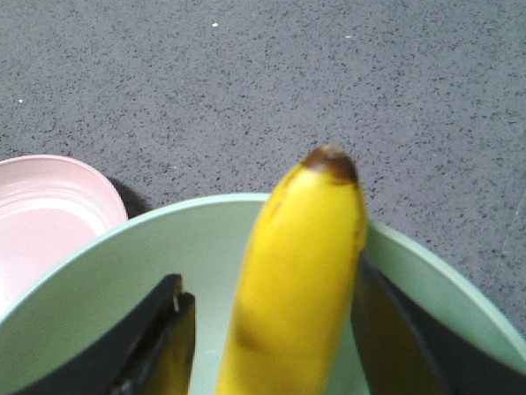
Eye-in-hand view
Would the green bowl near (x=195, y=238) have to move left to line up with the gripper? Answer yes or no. no
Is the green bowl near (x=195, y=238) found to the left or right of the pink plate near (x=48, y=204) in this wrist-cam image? right
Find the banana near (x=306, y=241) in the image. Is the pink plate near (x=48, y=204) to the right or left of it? left
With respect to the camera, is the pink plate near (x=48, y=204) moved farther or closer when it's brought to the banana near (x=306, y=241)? closer
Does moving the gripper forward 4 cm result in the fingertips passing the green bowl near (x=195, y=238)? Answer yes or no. no
